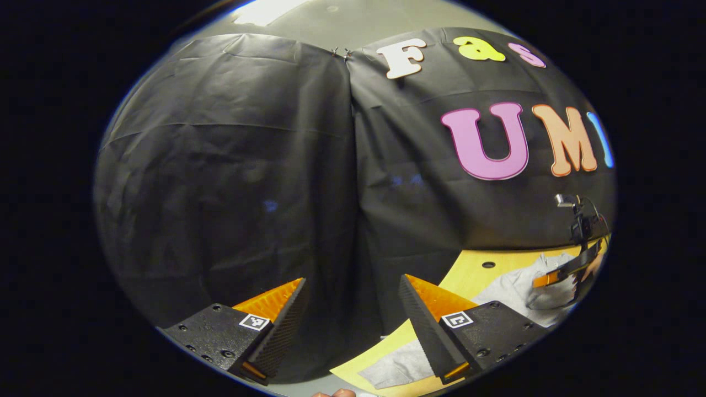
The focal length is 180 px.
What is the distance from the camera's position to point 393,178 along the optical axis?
0.73 m

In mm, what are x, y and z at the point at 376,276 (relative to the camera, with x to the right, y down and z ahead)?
(109, 402, 756)

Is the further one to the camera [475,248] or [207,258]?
[475,248]

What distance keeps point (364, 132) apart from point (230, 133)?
58.7 centimetres

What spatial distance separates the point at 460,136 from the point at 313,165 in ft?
1.80

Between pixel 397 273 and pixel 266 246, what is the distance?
0.59 m

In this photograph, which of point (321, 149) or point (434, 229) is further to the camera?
point (434, 229)

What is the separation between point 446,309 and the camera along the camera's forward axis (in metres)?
0.08

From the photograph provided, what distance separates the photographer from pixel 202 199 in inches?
10.72

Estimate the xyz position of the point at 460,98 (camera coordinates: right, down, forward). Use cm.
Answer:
(43.0, -46.4, 49.3)

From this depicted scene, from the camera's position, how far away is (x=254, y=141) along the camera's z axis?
1.233 feet

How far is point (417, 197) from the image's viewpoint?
69.9 centimetres

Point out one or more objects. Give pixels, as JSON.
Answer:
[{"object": "sweatshirt", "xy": [400, 366]}]

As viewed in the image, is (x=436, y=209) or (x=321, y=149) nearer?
(x=321, y=149)

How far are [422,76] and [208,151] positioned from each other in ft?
2.81

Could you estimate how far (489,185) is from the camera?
0.51 m

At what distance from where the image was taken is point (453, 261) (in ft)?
2.13

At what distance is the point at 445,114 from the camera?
1.818 ft
